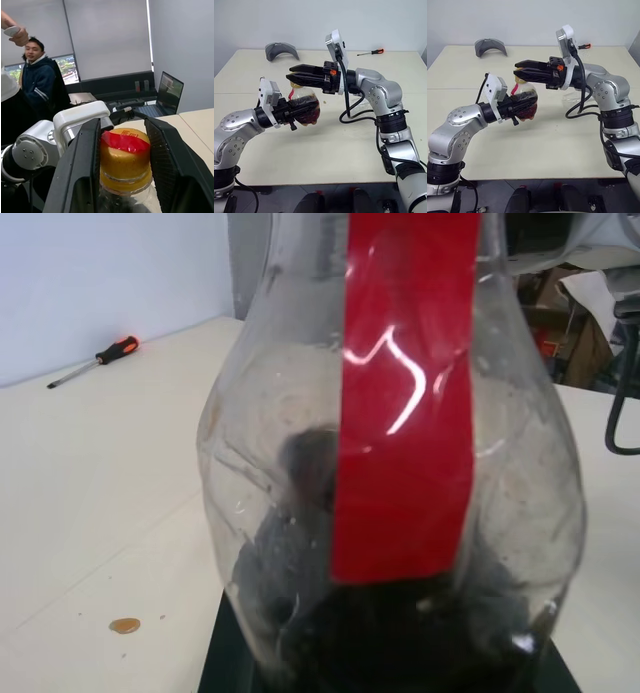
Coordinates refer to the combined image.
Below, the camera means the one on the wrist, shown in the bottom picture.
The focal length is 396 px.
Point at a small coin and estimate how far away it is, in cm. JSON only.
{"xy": [125, 625], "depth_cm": 26.2}
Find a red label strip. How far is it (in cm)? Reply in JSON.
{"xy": [405, 413], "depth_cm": 6.0}
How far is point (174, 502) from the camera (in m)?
0.364
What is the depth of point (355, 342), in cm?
6.2
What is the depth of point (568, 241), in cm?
18.6
